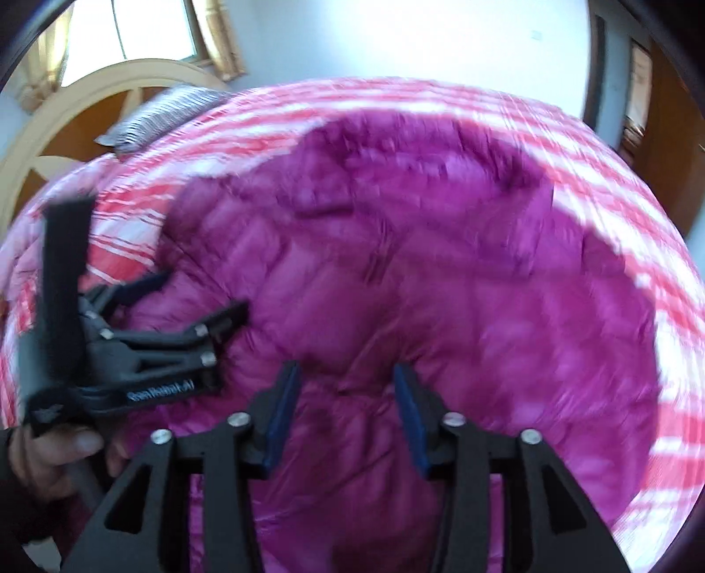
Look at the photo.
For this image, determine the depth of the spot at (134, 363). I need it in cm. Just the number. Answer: 9.8
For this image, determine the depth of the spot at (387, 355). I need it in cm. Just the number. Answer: 12.8
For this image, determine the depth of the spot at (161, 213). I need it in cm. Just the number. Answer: 30.7
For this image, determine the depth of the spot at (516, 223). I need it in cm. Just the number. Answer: 15.1
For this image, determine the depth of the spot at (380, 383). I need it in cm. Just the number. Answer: 12.5
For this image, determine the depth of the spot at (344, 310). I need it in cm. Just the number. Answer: 14.2
